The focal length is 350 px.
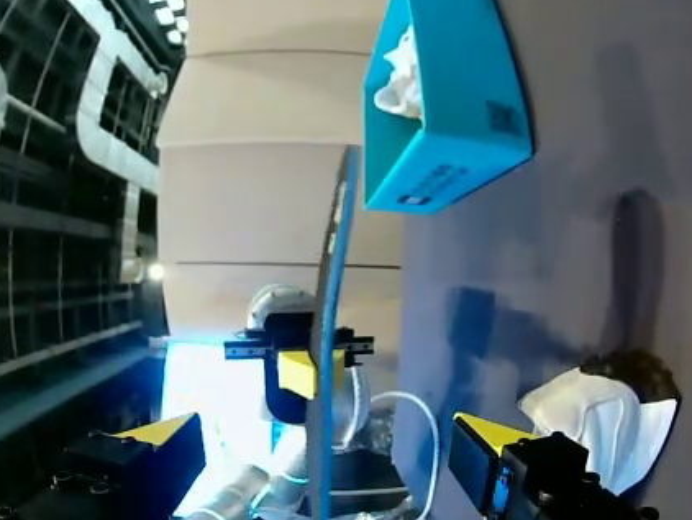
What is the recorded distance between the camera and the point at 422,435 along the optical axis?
67.2 centimetres

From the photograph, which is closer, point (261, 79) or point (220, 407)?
point (220, 407)

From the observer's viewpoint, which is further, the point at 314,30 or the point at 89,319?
the point at 89,319

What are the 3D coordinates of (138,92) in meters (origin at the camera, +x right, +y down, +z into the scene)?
(-3.698, -3.181, 4.958)

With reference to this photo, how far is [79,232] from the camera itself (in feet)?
13.890

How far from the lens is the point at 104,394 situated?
15.191 ft

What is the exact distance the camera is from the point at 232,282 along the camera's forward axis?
189.1 centimetres

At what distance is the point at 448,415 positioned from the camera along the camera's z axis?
55.6 cm

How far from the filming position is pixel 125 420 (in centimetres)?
507.2

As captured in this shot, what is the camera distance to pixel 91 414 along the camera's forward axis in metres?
4.232

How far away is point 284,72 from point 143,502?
7.238ft

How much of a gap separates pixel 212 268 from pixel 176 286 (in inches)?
10.36

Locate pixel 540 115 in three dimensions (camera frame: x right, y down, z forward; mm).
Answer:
(225, -172, 331)

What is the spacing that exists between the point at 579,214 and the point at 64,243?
5.751 metres

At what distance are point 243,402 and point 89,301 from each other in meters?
4.644

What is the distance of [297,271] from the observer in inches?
75.21

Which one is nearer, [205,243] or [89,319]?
[205,243]
